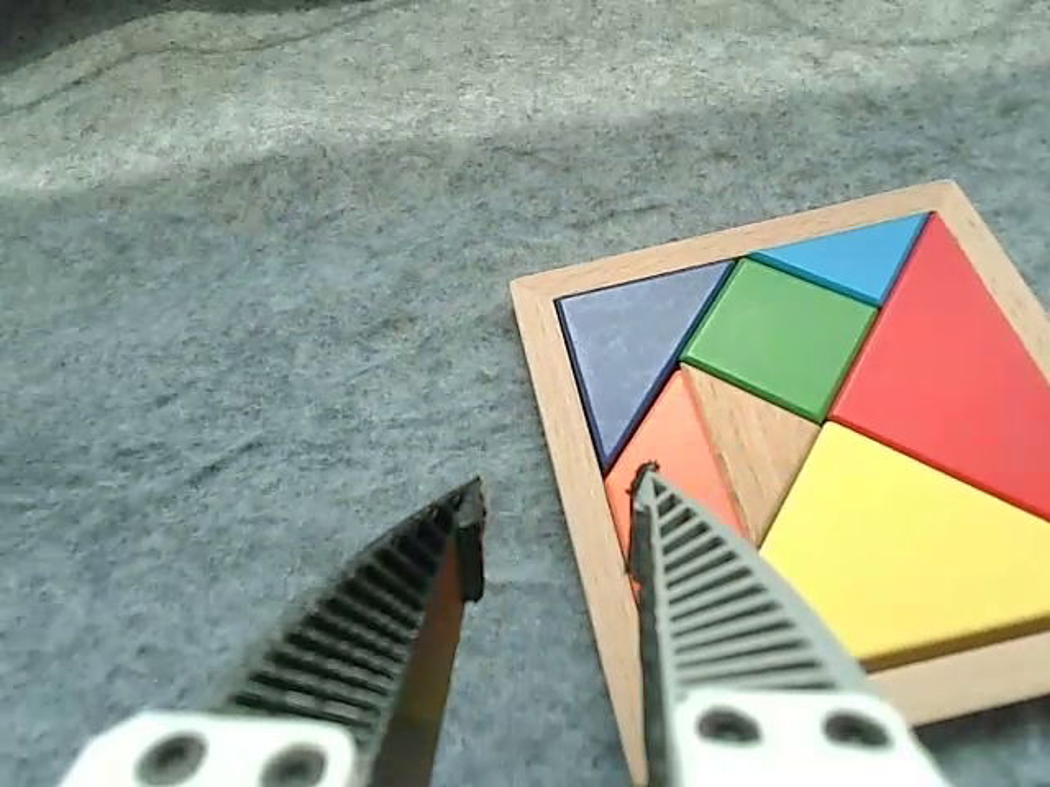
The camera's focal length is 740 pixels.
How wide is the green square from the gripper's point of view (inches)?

1.3

